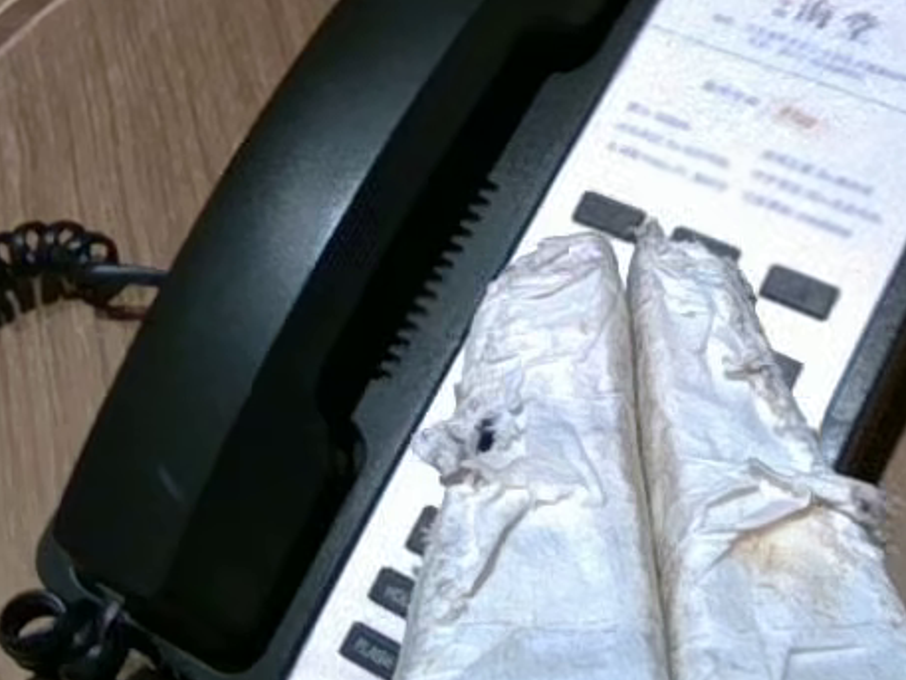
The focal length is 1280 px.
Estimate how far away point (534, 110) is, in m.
0.29
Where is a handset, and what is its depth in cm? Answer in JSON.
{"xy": [211, 480], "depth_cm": 24.4}
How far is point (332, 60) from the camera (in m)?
0.26
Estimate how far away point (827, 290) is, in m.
0.26
